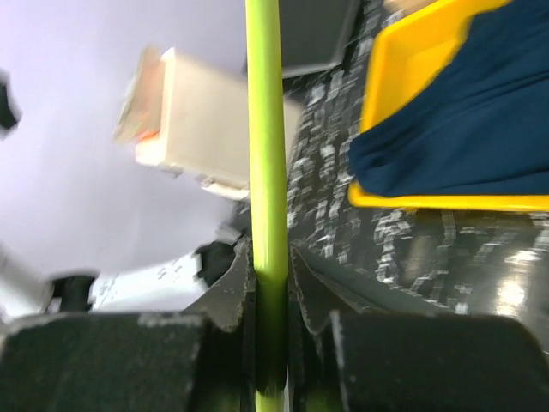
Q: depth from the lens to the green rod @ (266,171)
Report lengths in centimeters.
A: Somewhere near 11.0 centimeters.
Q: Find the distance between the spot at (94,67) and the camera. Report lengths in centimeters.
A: I'd say 74.2 centimeters.
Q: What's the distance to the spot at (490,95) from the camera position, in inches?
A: Maybe 12.3 inches.
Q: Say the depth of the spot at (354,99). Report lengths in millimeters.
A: 570 millimeters, roughly.
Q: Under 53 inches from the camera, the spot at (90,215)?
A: yes
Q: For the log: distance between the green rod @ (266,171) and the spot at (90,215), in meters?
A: My estimate is 0.812 meters.
